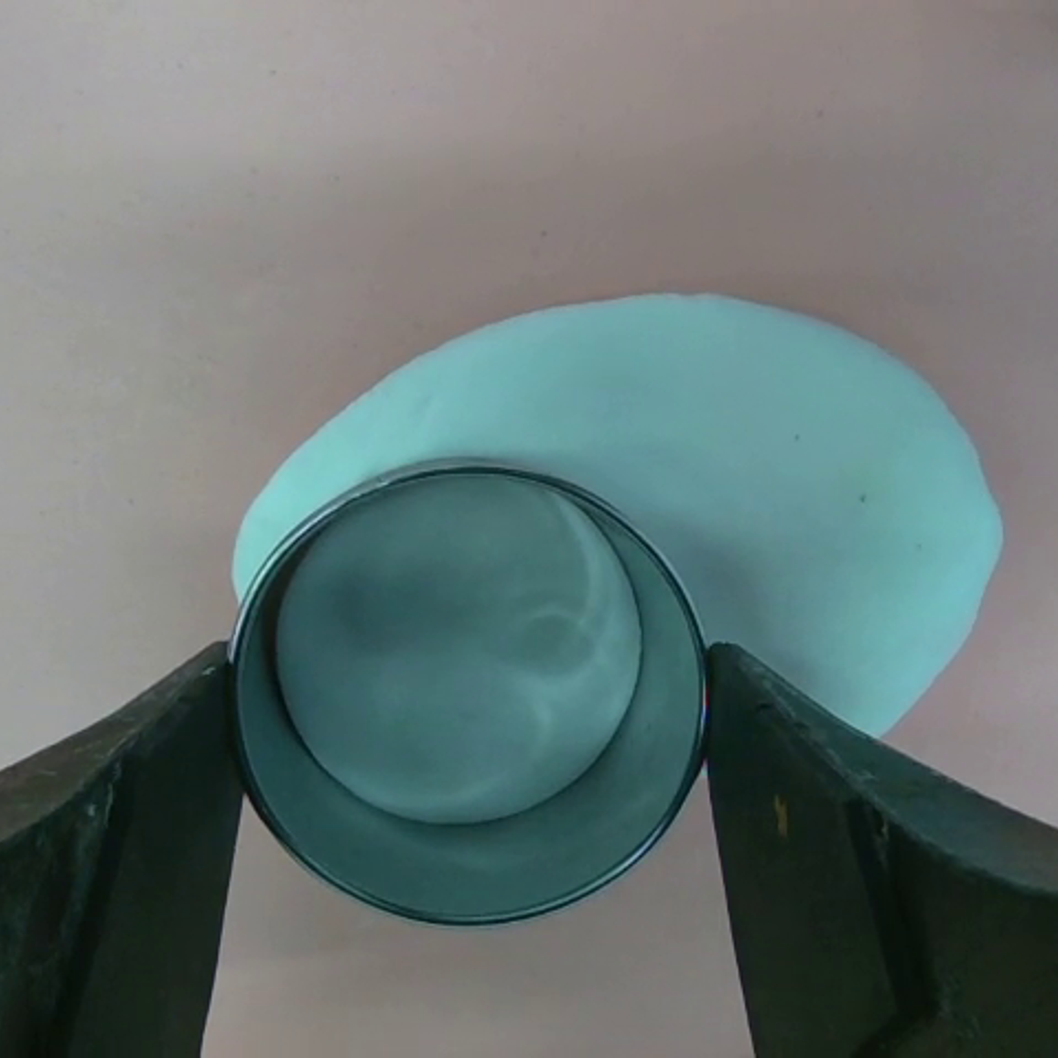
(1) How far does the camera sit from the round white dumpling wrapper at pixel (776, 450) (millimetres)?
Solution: 151
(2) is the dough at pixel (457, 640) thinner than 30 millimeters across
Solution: no
